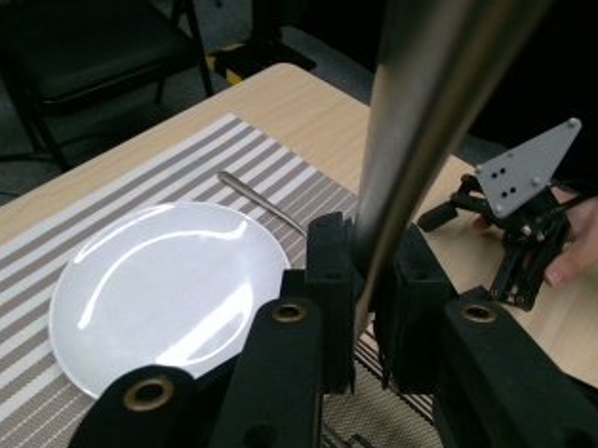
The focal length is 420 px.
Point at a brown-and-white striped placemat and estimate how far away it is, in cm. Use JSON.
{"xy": [4, 407], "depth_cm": 30.5}
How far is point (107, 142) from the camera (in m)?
1.374
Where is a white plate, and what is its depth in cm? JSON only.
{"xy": [166, 281], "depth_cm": 37.5}
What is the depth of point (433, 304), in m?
0.079
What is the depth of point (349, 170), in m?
0.493
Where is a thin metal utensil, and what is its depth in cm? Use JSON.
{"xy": [225, 176], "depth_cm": 46.3}
